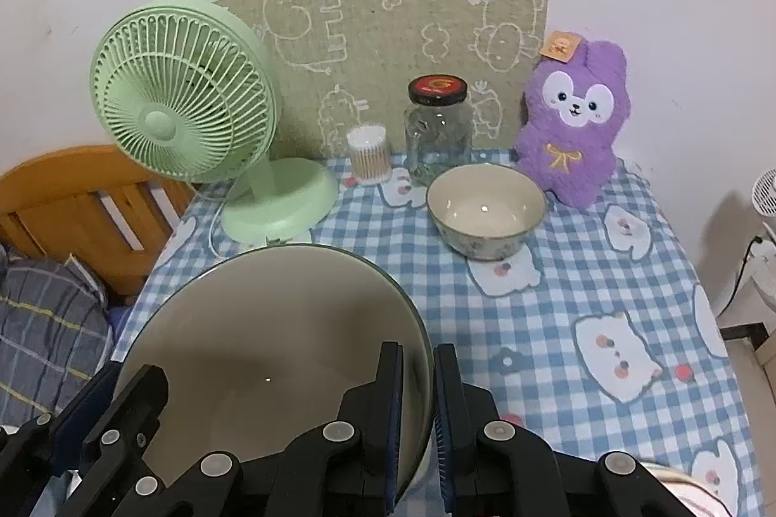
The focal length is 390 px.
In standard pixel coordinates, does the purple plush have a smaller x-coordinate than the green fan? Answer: No.
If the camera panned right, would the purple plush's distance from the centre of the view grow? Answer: No.
